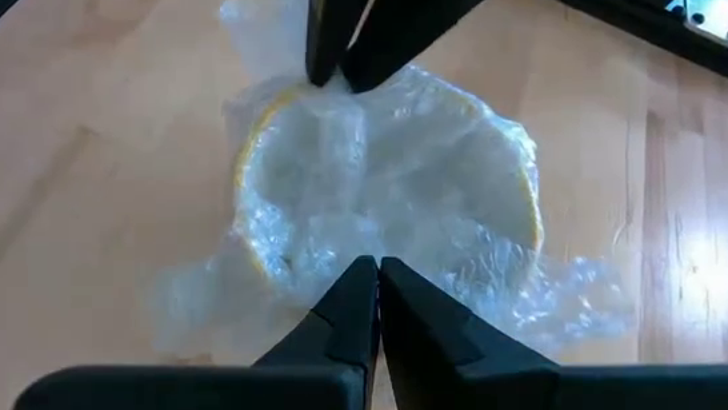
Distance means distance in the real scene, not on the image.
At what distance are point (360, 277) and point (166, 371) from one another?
58 mm

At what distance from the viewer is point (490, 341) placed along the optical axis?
0.066 metres

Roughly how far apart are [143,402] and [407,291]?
0.185ft

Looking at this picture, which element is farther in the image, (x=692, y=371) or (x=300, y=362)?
(x=300, y=362)

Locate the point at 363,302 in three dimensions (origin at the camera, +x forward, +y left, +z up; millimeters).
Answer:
(78, 0, -18)

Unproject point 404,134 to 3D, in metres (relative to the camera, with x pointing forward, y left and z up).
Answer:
(0.137, -0.013, 0.022)

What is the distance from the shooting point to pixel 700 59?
1.029ft

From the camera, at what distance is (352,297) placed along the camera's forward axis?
0.263ft

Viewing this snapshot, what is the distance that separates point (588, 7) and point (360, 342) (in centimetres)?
33.9

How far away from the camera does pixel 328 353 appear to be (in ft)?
0.200

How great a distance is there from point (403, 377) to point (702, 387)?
5.3 cm

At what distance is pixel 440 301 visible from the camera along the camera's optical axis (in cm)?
8.0

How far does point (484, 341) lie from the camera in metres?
0.066

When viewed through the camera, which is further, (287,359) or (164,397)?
(287,359)

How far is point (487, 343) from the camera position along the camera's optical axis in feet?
0.213

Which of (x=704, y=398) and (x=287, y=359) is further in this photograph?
(x=287, y=359)

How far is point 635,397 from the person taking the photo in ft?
0.120

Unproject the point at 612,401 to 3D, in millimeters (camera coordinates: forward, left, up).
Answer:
(37, -21, -16)

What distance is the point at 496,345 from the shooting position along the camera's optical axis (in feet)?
0.214

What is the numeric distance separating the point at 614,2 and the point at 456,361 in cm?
34.0
